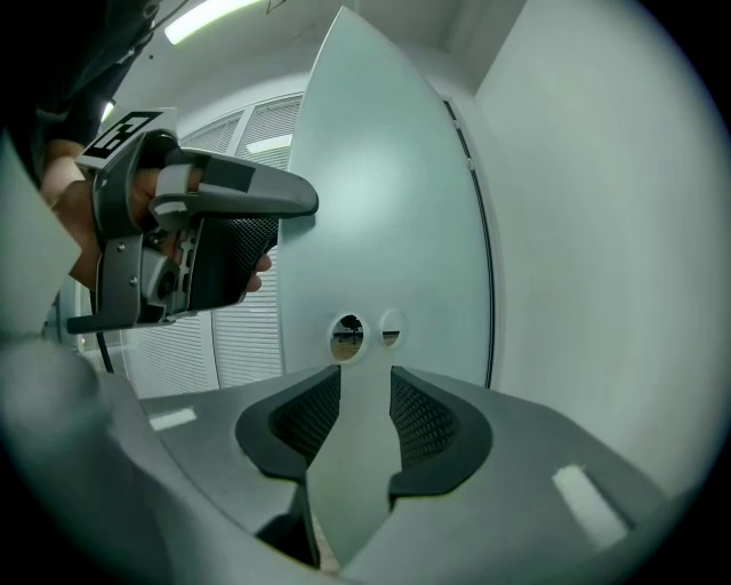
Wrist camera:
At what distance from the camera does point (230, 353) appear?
61.6 centimetres

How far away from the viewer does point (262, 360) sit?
62.4 centimetres

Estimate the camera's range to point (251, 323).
63.3 centimetres

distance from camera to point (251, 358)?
62.3 centimetres

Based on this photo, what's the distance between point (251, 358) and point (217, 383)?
25.6 centimetres

